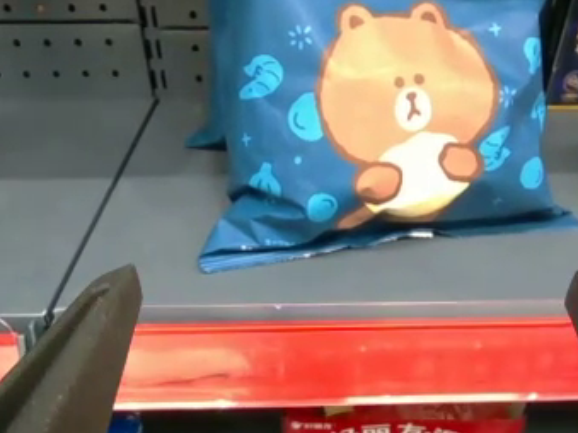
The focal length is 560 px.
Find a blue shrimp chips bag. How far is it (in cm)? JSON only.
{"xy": [382, 109], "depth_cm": 25.0}
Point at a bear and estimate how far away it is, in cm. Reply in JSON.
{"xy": [406, 80], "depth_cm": 25.0}
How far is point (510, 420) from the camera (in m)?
0.577
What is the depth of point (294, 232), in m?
0.268
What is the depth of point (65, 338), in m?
0.097
